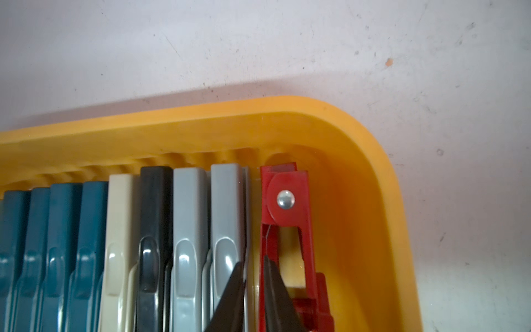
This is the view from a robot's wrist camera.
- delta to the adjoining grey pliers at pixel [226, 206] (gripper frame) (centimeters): left by 2.9; up by 0.2; forward by 4.7
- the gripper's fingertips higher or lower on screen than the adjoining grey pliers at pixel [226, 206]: lower
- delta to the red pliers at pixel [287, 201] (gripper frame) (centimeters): right by 1.1; up by 2.4; forward by 2.4
